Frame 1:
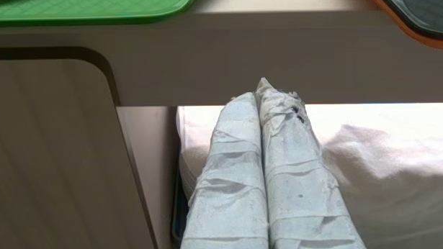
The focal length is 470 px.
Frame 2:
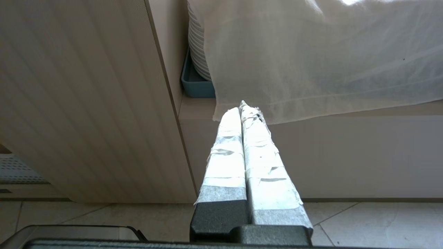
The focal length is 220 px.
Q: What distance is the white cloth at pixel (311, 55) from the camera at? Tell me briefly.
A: Depth: 39.2cm.
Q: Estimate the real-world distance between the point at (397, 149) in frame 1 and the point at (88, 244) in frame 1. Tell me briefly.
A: About 41.2cm, straight-line.
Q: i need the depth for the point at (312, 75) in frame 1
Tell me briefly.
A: 35.5cm.
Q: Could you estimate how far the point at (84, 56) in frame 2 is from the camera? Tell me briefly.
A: I'd estimate 32.1cm.
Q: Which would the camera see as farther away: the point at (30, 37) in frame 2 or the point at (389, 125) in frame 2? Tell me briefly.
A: The farther one is the point at (389, 125) in frame 2.
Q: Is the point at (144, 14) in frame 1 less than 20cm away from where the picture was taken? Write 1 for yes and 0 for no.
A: 0
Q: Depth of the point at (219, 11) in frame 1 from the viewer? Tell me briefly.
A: Close to 31.2cm.
